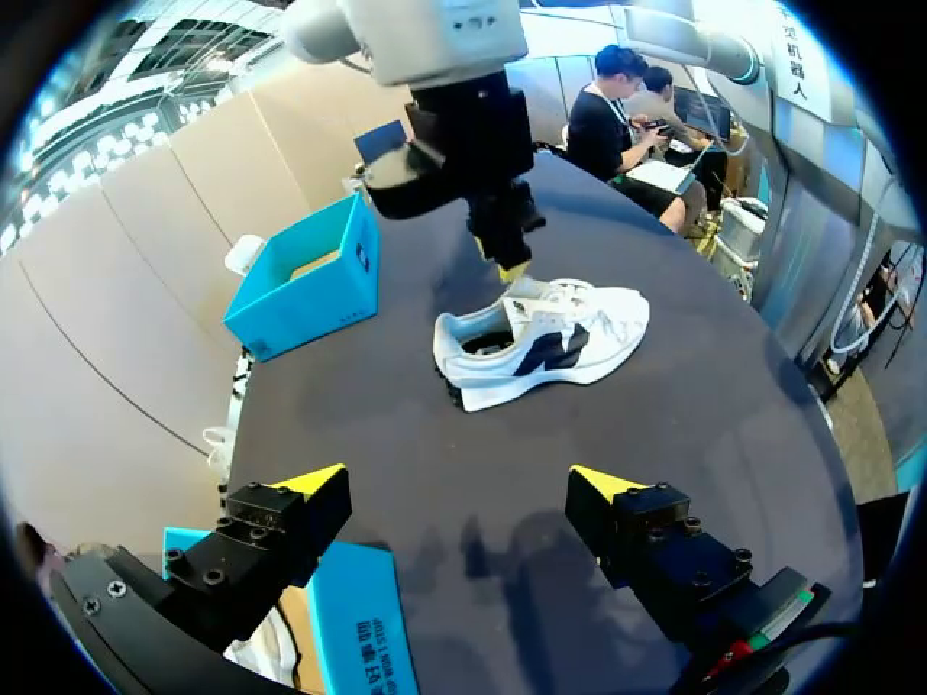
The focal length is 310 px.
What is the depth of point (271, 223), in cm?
217.2
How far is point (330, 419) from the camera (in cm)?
43.6
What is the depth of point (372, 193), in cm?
17.4
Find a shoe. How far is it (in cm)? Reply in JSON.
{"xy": [571, 332], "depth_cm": 32.6}
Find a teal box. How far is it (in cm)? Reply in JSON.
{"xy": [275, 314], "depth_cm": 49.9}
